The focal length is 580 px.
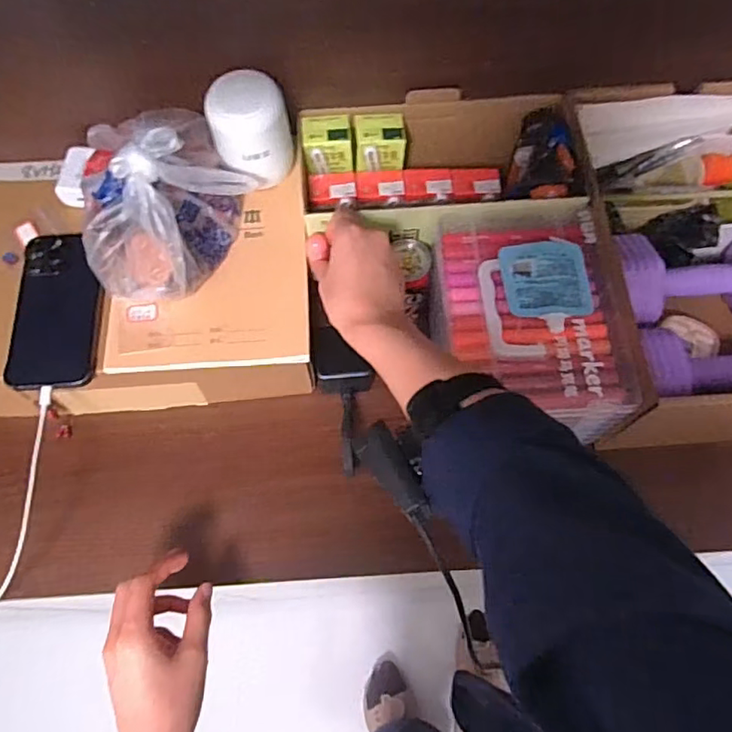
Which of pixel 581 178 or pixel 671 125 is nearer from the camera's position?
pixel 581 178

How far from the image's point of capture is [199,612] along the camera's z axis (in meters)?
0.464

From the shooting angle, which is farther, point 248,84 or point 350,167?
point 350,167

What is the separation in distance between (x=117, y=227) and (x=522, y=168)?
443 millimetres

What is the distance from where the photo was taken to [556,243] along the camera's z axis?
53.0 centimetres

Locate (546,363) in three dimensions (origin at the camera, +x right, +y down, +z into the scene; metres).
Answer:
(0.154, -0.001, 0.498)

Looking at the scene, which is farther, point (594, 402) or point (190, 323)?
point (190, 323)

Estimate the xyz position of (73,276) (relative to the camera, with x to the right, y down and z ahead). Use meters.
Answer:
(-0.287, -0.086, 0.566)

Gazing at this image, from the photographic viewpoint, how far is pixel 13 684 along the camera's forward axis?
158.2 cm

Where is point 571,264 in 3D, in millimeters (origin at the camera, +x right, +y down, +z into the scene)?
(185, -90, 526)

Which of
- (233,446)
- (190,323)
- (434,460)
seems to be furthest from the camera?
(233,446)

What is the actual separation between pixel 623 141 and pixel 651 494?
1.253 ft

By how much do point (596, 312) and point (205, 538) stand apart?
1.400ft

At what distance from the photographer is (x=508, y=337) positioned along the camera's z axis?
20.00 inches

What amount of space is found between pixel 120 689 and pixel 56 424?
0.930 ft

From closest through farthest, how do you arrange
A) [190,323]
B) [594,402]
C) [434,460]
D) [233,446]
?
[434,460] < [594,402] < [190,323] < [233,446]

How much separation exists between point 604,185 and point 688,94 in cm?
11.5

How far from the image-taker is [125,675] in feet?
1.350

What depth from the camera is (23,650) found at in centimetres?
160.1

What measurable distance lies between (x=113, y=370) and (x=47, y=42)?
1.143 feet

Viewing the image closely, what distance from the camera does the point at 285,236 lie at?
1.917 feet

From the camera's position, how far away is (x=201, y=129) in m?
0.559

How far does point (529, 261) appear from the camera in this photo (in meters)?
0.523
